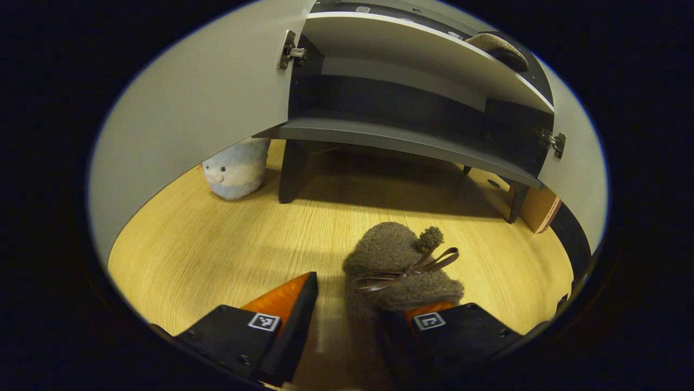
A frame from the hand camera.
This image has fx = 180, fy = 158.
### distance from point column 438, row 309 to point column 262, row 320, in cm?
It's about 9.8 cm.

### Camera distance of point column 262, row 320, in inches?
2.3 in, roughly.

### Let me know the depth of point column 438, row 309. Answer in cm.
Somewhere near 7.3 cm.

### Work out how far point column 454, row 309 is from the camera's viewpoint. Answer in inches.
Looks like 2.3 in.

